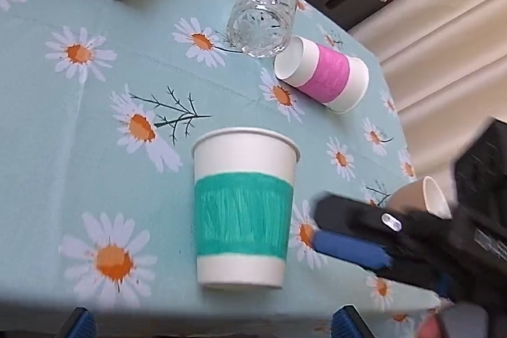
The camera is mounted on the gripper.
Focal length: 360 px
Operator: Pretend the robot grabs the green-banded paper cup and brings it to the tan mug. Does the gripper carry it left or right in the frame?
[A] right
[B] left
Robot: [A] right
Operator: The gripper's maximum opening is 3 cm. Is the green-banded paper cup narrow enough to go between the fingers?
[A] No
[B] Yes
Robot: [A] No
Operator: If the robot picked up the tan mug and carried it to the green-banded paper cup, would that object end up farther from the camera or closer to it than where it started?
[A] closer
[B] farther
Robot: [A] closer
